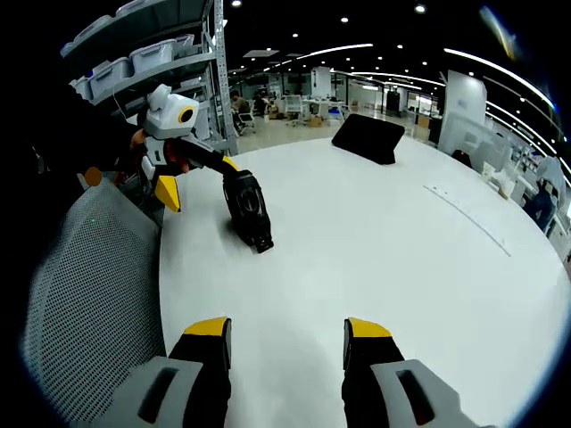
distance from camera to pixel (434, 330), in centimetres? Around 14.0 centimetres
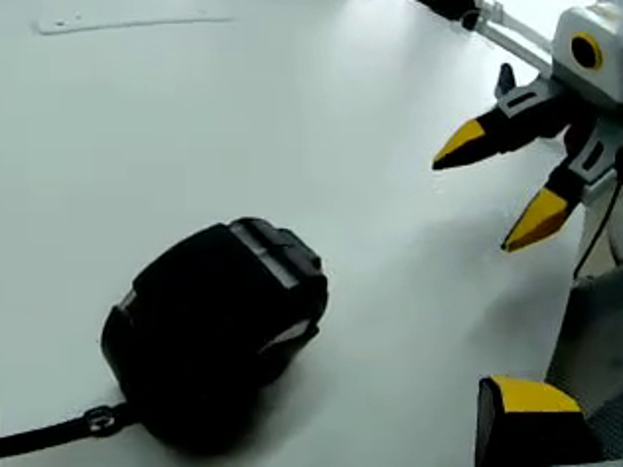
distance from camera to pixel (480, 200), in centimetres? Around 43.2 centimetres
